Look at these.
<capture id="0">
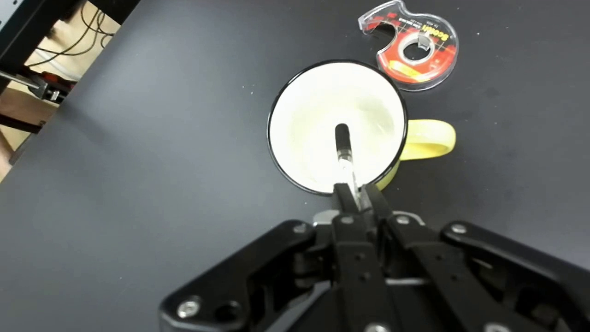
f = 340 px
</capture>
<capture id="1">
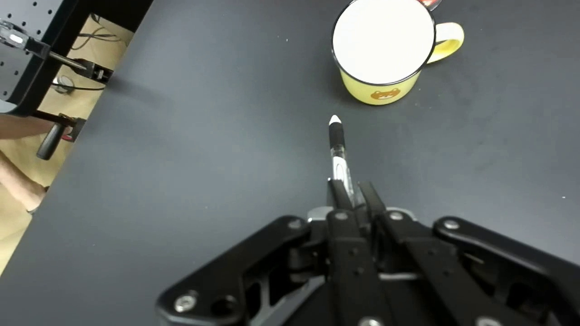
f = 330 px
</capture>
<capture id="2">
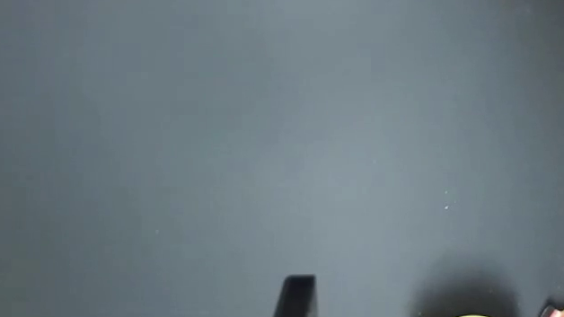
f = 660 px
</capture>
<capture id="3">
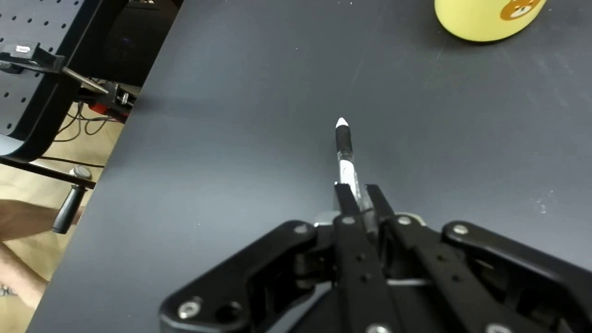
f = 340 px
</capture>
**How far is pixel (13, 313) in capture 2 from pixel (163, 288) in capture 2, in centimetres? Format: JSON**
{"estimate_cm": 12.3}

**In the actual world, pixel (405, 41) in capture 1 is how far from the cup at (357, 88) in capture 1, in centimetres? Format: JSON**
{"estimate_cm": 6.5}

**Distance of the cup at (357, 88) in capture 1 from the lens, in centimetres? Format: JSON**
{"estimate_cm": 35.2}

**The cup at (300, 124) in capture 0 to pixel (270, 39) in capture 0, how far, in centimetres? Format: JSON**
{"estimate_cm": 18.1}

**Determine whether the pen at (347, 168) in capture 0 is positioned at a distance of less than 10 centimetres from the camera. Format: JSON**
{"estimate": false}

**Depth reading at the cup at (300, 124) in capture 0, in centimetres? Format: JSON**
{"estimate_cm": 21.4}

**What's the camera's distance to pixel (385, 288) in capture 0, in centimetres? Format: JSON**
{"estimate_cm": 8.4}

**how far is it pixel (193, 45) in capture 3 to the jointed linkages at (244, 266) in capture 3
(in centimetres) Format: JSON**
{"estimate_cm": 36.3}

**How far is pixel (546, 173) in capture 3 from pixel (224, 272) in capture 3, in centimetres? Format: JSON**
{"estimate_cm": 26.7}

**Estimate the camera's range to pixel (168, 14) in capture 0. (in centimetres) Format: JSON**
{"estimate_cm": 40.6}

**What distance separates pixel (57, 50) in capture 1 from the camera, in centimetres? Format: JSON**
{"estimate_cm": 45.1}

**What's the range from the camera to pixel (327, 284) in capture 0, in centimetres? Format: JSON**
{"estimate_cm": 28.4}

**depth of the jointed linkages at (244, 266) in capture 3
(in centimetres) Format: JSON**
{"estimate_cm": 10.0}

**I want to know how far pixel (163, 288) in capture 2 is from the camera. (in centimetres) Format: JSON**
{"estimate_cm": 56.1}

